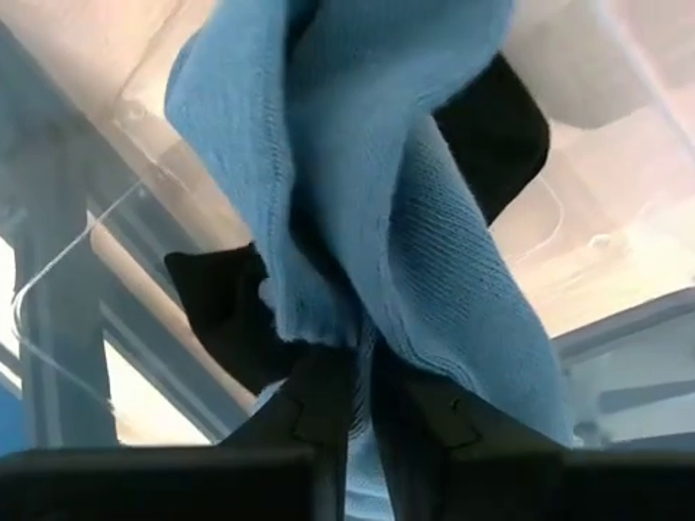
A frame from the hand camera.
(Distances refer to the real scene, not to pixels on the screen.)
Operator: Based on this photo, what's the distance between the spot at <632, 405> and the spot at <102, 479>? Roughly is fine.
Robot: Approximately 31 centimeters.
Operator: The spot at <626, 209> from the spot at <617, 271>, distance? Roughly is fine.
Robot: Approximately 3 centimeters.
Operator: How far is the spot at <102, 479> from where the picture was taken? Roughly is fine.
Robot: Approximately 3 centimeters.
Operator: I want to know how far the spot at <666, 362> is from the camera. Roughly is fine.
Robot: Approximately 26 centimeters.
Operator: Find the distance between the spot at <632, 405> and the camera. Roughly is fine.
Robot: Approximately 28 centimeters.
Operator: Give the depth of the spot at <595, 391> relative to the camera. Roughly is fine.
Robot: Approximately 28 centimeters.
